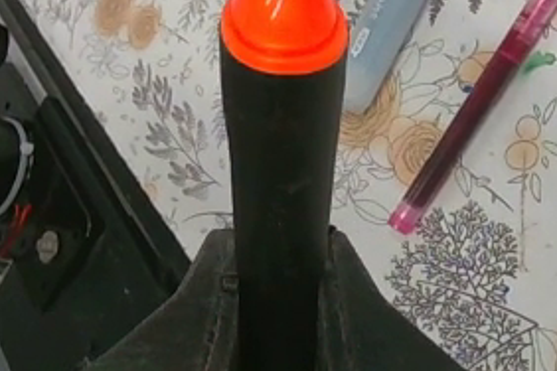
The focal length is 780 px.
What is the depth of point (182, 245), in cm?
38.7
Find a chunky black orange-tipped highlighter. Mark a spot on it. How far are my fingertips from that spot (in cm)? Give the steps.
Where the fingertips would meet: at (285, 250), depth ≈ 14.9 cm
Chunky black orange-tipped highlighter: at (283, 123), depth ≈ 9.4 cm
Ahead = object depth - fingertip depth = 9.4 - 14.9 = -5.5 cm
Right of the fingertips ≈ 0.0 cm
Down from the fingertips ≈ -2.2 cm
Distance = √(ahead² + right² + down²) = √((-5.5)² + 0.0² + (-2.2)²) = 5.9 cm
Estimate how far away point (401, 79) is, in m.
0.320
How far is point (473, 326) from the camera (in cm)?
27.4
